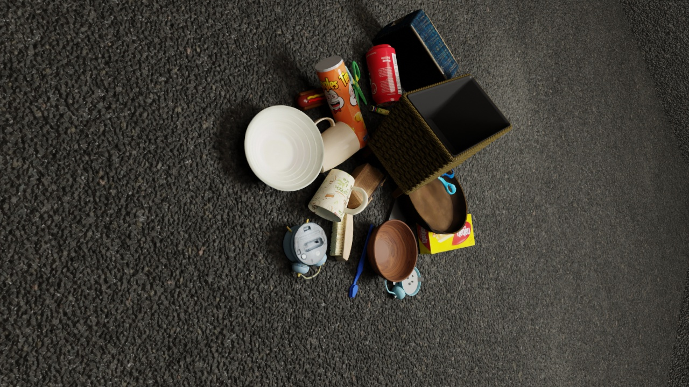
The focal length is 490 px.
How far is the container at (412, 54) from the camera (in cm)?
128.0
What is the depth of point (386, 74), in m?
1.208
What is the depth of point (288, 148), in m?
0.992
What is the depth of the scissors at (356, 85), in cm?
120.0
